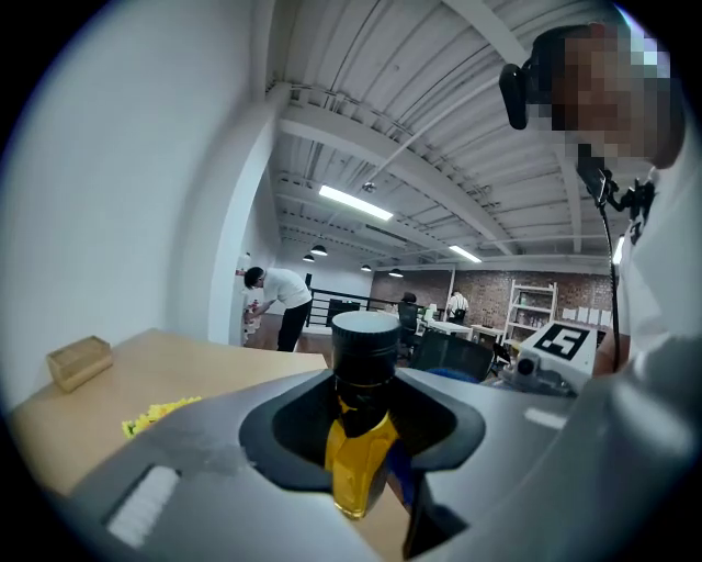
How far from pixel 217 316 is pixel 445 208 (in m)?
3.666

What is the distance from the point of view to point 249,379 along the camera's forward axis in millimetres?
536

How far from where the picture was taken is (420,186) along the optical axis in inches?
73.62

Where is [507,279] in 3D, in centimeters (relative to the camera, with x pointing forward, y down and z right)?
(331.1, -10.4, 388.1)

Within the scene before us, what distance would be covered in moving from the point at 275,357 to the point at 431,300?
5.293 m

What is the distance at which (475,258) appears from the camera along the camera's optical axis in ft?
10.655

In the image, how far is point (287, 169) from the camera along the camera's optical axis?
2447mm

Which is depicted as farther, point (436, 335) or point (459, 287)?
point (459, 287)

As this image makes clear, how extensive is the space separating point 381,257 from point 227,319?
15.212 ft

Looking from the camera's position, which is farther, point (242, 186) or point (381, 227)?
point (381, 227)

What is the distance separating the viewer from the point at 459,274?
15.200 feet

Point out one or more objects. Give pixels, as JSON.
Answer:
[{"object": "bottle", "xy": [359, 440]}]

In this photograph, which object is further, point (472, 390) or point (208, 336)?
point (208, 336)

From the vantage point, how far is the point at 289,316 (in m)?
1.880

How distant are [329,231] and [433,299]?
13.000 feet

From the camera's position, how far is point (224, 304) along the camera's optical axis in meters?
1.197

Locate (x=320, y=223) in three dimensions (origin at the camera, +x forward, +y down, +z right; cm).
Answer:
(479.9, -182.3, -100.3)

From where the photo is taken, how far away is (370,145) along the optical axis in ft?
4.836
